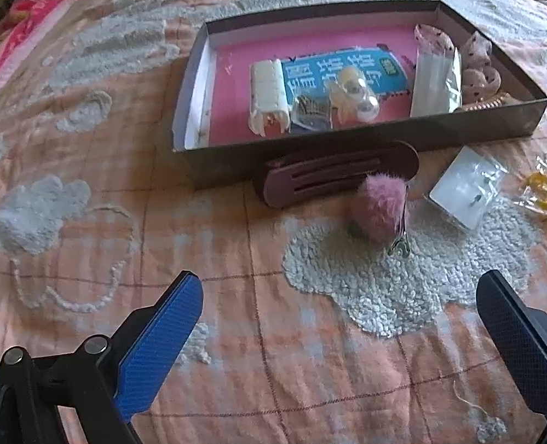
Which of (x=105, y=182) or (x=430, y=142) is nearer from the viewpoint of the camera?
(x=430, y=142)

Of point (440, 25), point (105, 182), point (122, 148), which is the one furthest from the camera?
point (440, 25)

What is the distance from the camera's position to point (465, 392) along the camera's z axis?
152mm

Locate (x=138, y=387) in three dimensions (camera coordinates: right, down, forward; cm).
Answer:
(-3.6, 4.3, 7.5)

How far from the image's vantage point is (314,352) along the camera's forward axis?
17.7 cm

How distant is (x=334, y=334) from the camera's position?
0.592 ft

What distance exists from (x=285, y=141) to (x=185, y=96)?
0.115m

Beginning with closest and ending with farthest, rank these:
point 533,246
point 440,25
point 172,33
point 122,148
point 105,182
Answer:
1. point 533,246
2. point 105,182
3. point 122,148
4. point 440,25
5. point 172,33

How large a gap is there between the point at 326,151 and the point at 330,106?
0.166 feet

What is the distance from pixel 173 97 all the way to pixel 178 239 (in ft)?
0.544

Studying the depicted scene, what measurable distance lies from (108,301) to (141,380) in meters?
0.148

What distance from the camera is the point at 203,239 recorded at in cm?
22.0

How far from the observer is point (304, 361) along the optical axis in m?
0.176

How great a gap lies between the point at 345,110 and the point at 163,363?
0.708 feet

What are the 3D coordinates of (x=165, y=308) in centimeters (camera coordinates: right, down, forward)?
(-3.3, 2.6, 9.5)

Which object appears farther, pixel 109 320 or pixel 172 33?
pixel 172 33

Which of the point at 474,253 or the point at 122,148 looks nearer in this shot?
the point at 474,253

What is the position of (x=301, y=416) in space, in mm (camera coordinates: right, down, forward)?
(10, 107, 162)

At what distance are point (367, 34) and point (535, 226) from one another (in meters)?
0.284

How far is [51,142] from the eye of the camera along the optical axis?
30.8 centimetres

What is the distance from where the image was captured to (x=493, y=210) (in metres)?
0.202

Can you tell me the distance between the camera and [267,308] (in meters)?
0.193

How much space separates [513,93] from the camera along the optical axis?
9.08 inches
